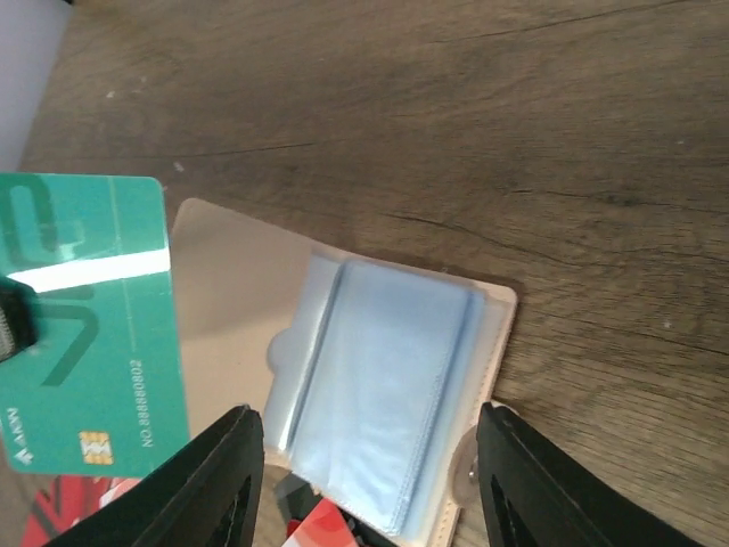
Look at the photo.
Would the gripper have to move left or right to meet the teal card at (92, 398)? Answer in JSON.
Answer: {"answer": "left"}
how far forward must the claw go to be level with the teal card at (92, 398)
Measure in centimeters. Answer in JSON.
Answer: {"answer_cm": 1.9}
